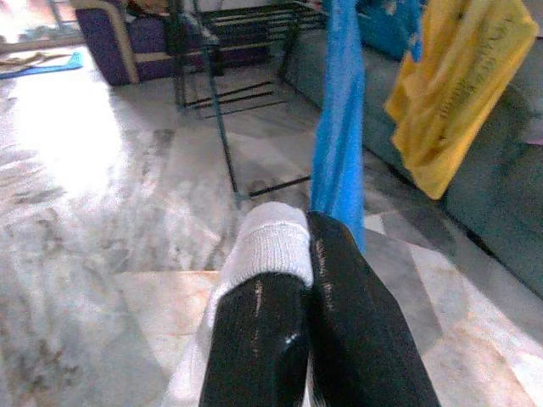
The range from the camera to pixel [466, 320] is 916 millimetres.
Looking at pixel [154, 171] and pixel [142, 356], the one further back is pixel [154, 171].
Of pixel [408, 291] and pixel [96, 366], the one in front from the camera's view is pixel [96, 366].
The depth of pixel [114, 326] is 892 millimetres.
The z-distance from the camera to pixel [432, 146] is 904 millimetres.
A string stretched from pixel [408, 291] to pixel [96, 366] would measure 827 millimetres.
